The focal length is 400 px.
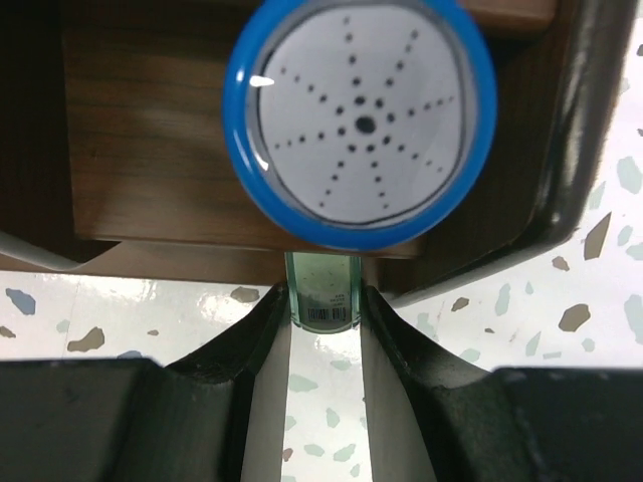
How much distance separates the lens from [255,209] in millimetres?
103

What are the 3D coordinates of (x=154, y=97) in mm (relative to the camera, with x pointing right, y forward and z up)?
(-40, 91, 34)

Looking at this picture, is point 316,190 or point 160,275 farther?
point 160,275

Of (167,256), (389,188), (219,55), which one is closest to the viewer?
(389,188)

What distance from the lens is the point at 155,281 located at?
19.0 cm

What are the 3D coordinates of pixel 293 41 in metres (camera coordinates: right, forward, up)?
(-0.005, 0.055, 0.029)

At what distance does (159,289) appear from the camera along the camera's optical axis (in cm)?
19.1

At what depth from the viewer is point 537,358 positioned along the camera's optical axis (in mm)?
219

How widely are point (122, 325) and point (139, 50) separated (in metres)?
0.147

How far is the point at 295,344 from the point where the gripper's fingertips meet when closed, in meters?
0.065

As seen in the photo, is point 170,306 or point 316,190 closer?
point 316,190

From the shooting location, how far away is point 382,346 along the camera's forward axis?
0.089 meters

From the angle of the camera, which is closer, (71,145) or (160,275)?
(71,145)

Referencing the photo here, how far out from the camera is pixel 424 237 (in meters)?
0.109

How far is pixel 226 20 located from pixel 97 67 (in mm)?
30

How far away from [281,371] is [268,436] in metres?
0.024

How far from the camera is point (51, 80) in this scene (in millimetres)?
80

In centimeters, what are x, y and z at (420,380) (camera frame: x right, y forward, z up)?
(1.5, 6.4, -2.2)

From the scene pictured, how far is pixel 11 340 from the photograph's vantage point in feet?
0.620

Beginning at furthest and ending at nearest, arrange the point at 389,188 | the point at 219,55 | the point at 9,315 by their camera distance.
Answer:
the point at 9,315
the point at 219,55
the point at 389,188

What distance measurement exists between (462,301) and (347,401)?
3.21 inches

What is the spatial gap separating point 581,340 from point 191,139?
0.749ft

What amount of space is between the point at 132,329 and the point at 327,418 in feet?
0.364

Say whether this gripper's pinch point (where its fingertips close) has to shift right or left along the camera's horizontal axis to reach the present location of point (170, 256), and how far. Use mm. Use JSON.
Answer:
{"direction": "left", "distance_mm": 57}

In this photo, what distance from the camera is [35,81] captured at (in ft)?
0.251

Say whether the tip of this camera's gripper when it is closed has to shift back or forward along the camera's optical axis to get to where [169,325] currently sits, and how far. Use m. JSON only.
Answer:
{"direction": "forward", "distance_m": 0.046}

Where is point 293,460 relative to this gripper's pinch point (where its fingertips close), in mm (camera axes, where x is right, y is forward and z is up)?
(-18, 67, -100)
